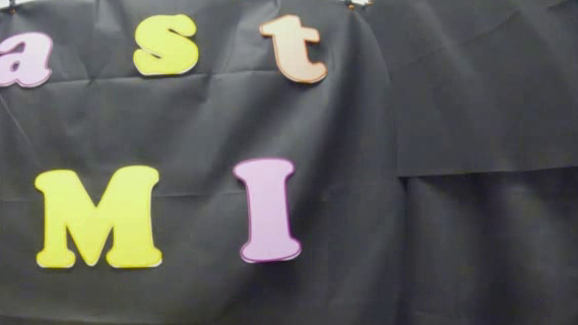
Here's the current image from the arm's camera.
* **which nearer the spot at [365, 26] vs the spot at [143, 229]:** The spot at [143, 229]
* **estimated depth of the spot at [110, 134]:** 79.8 centimetres
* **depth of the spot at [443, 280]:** 80.3 centimetres
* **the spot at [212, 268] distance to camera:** 80.2 centimetres
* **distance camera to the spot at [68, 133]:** 75.9 centimetres
